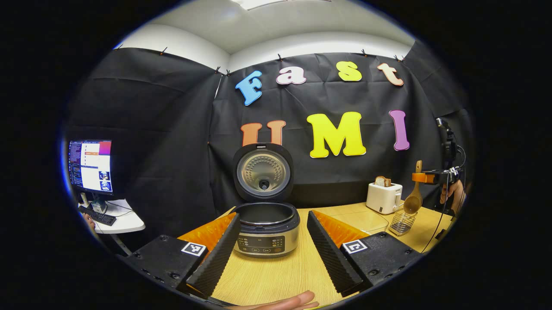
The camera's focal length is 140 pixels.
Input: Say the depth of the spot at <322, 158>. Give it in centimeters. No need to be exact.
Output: 74 cm
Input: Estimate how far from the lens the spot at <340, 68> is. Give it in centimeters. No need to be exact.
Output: 70 cm
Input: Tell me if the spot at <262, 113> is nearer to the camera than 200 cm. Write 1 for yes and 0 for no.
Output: 1
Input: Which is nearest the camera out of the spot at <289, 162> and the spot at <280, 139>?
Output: the spot at <289, 162>
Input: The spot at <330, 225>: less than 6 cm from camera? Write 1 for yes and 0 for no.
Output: 0
